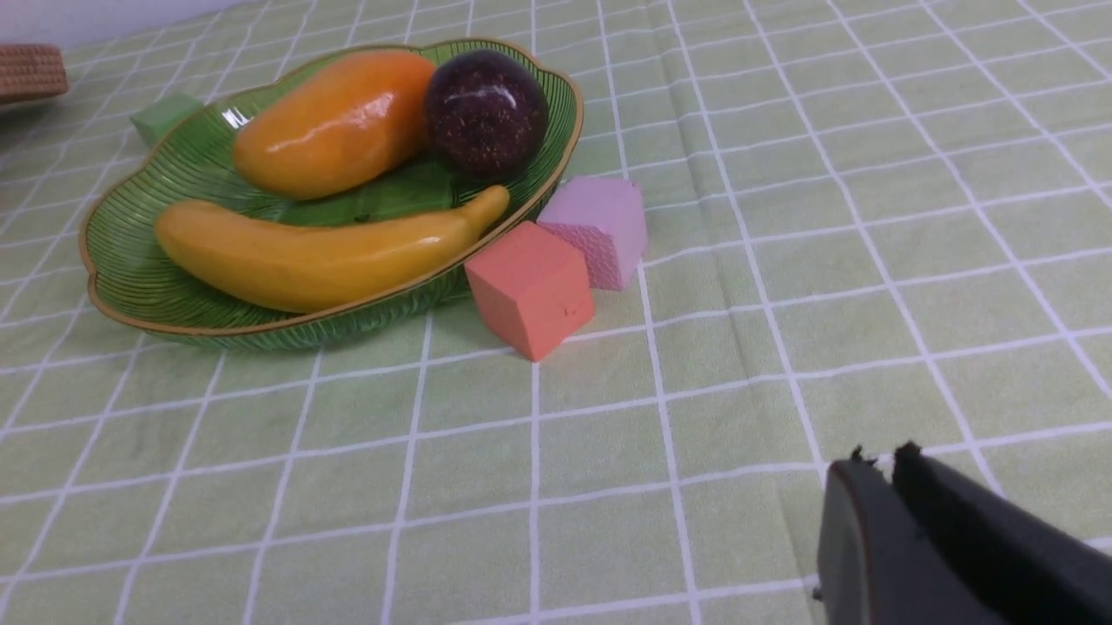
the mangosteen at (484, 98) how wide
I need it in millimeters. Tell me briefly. It's about 58 millimetres across.
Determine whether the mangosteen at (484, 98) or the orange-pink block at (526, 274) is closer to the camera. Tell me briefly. Should be the orange-pink block.
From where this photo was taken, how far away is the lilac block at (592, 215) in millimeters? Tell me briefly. It's roughly 323 millimetres from the lens.
